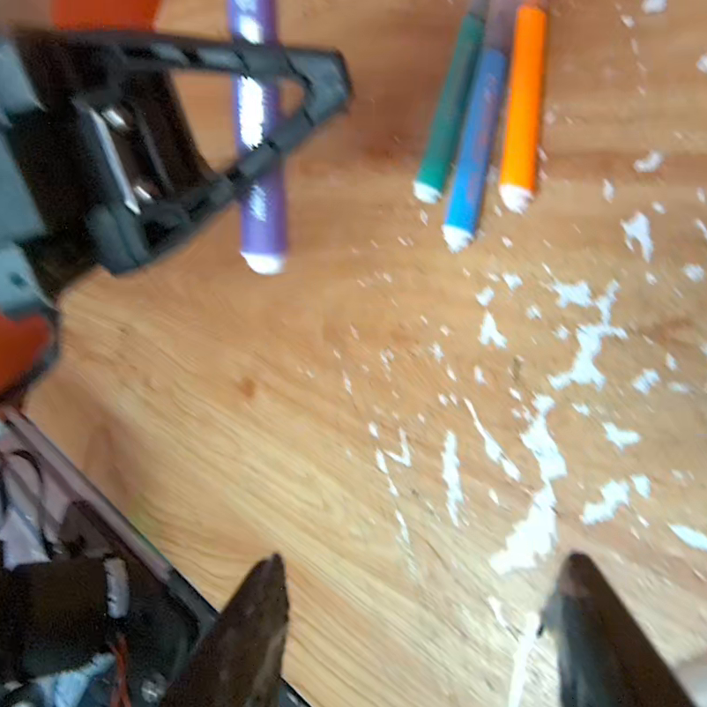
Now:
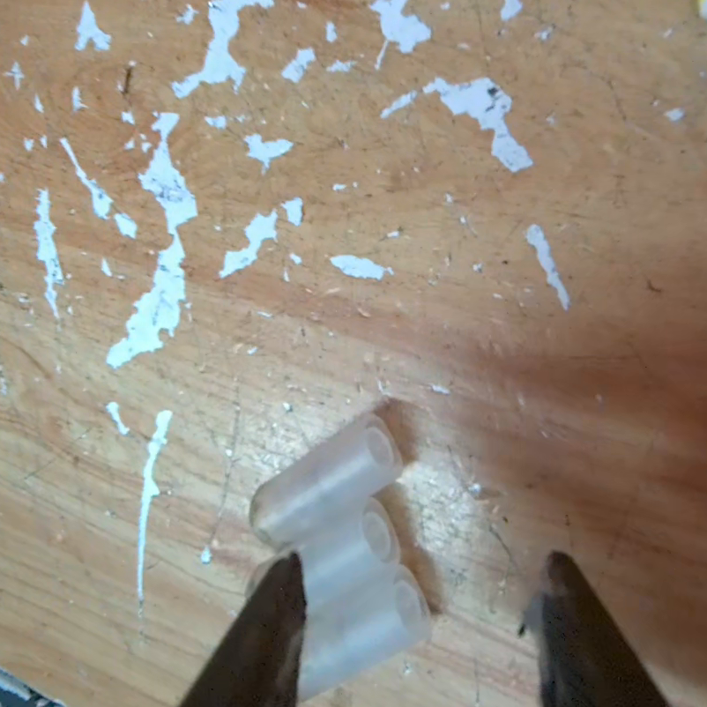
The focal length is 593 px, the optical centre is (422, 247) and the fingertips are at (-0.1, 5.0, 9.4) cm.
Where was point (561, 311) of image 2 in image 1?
out of view
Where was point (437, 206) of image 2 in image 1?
out of view
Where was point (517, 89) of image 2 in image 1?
out of view
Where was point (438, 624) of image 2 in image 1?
out of view
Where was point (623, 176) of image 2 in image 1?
out of view
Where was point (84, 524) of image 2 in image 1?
[466, 688]
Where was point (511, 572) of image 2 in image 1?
out of view
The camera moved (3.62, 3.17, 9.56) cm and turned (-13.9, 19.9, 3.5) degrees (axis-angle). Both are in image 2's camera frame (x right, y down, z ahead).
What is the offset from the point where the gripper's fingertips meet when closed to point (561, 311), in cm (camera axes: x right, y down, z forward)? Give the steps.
In image 1: out of view, so can't triangulate
Estimated depth ~ 13.3 cm
Right of the camera = (x - centre x) * depth / focal length = (561 - 422) * 13.3 / 593 = 3.1 cm
Down from the camera = (y - centre y) * depth / focal length = (311 - 247) * 13.3 / 593 = 1.4 cm
Offset = (right, down, depth) - fingertips = (3.1, 1.4, 13.3) - (-0.1, 5.0, 9.4) = (3.2, -3.6, 3.9) cm
Between the fingers? no
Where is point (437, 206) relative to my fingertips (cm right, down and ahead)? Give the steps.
In image 1: out of view, so can't triangulate
Estimated depth ~ 14.4 cm
Right of the camera = (x - centre x) * depth / focal length = (437 - 422) * 14.4 / 593 = 0.4 cm
Down from the camera = (y - centre y) * depth / focal length = (206 - 247) * 14.4 / 593 = -1.0 cm
Offset = (right, down, depth) - fingertips = (0.4, -1.0, 14.4) - (-0.1, 5.0, 9.4) = (0.5, -6.0, 5.0) cm
Between the fingers? no
